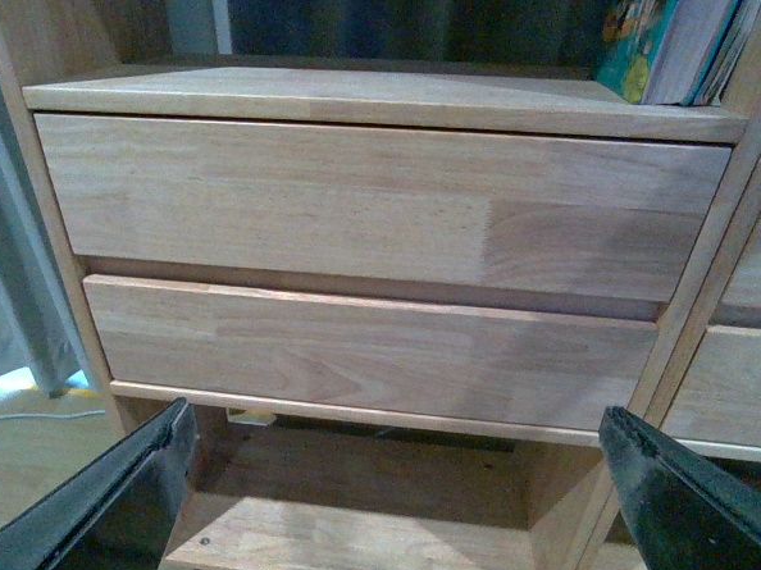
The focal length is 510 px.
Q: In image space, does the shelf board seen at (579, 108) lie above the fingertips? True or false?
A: True.
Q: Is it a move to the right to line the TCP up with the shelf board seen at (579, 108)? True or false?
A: True.
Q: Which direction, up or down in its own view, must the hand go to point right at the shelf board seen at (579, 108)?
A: Up.
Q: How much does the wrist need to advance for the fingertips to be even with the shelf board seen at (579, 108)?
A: 32.3cm.
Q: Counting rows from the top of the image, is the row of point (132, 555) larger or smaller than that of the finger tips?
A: Larger.
